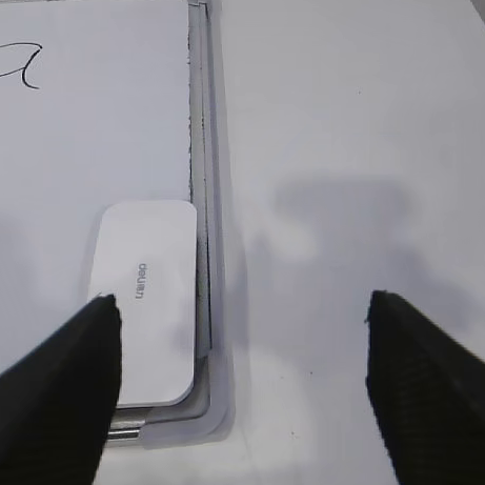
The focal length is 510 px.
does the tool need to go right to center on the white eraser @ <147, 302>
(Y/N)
N.
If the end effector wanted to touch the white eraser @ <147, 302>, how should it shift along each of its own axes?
5.1 cm to the left, 9.0 cm down and 14.7 cm forward.
